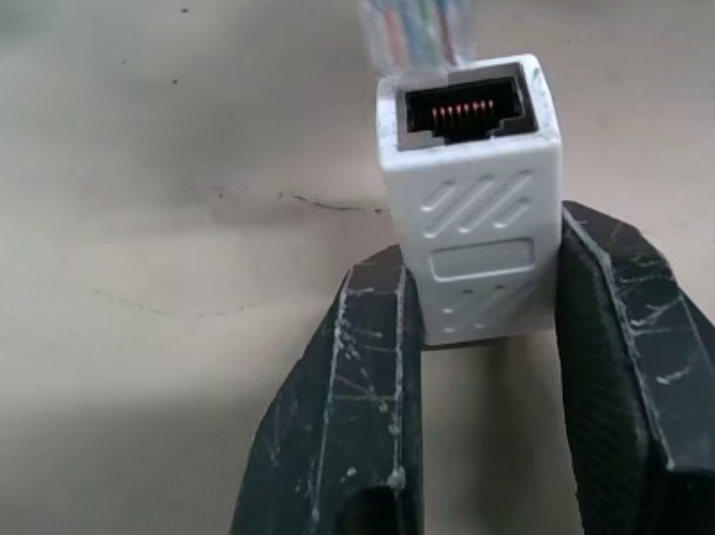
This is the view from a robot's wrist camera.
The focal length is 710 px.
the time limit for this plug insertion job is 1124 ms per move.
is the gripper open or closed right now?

it's closed around the white coupler, with the fingers held apart by it.

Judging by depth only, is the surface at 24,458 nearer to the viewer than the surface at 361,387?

No

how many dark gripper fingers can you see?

there are two dark gripper fingers.

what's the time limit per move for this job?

1124 ms

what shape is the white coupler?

a rectangular block

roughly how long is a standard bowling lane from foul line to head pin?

it's about 60 feet, or a little over 18 metres.

